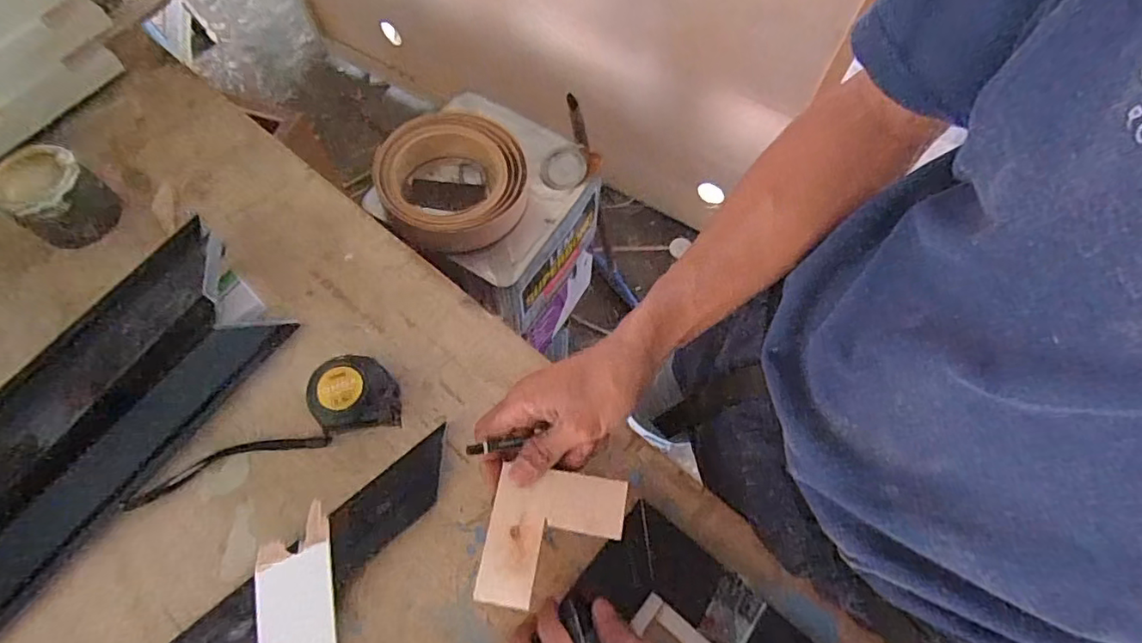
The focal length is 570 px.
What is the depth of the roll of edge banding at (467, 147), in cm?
71.2
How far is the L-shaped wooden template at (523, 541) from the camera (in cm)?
38.9
